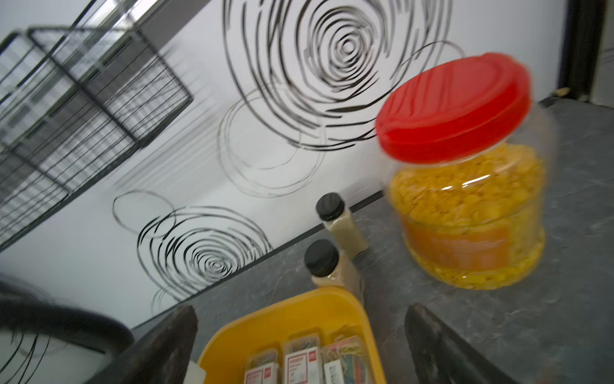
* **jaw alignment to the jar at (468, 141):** Right: 113 mm / up: 51 mm
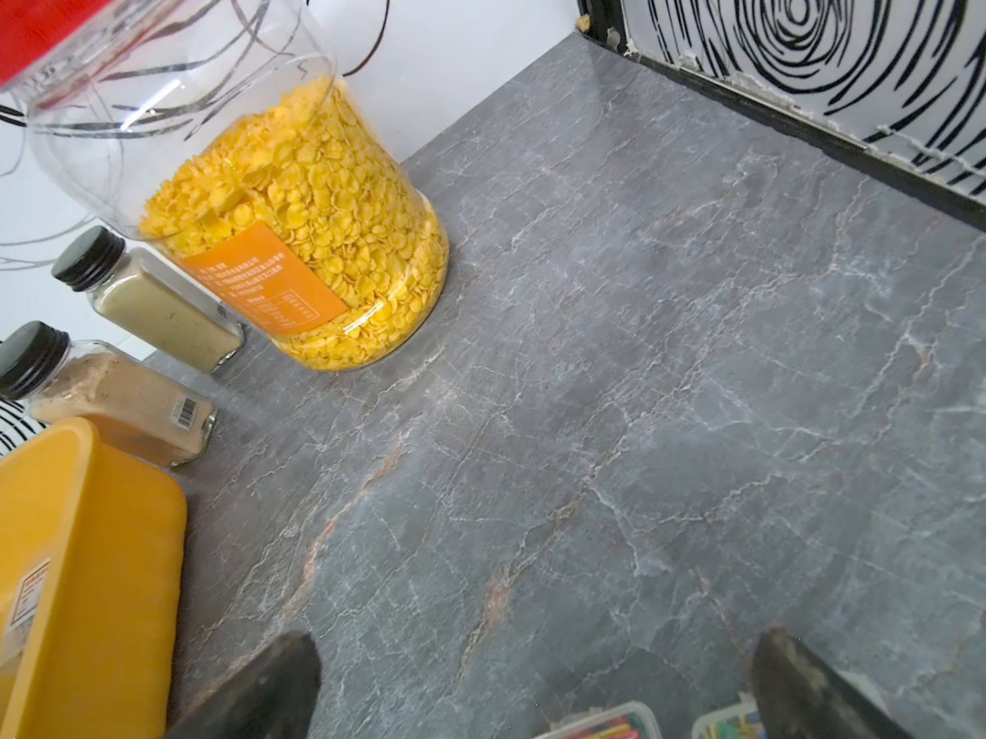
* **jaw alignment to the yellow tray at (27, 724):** Left: 188 mm / down: 86 mm
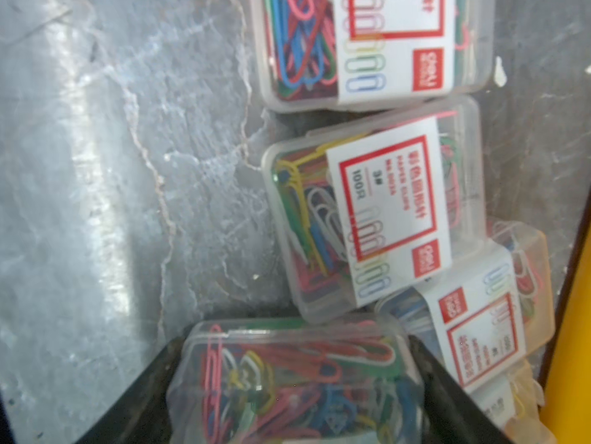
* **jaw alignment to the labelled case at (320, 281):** Right: 8 mm / up: 26 mm
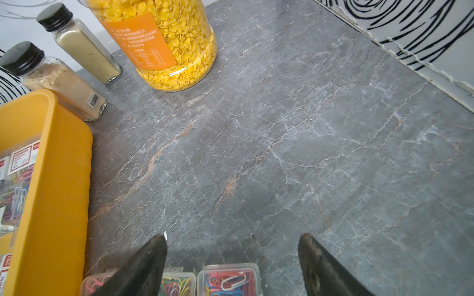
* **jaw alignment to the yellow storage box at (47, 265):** Left: 158 mm / down: 59 mm
